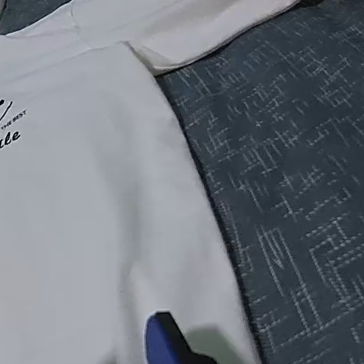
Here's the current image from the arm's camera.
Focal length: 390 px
depth order the spot at pixel column 249, row 105 vs the spot at pixel column 180, row 263 - farther:
the spot at pixel column 249, row 105
the spot at pixel column 235, row 229 ↔ the spot at pixel column 6, row 265 distance:
13 cm
depth of the spot at pixel column 235, row 229:
17 cm
real distance the spot at pixel column 180, row 263 to the spot at pixel column 249, row 105:
10 cm
line length the spot at pixel column 54, row 159 to the spot at pixel column 228, row 84:
12 cm
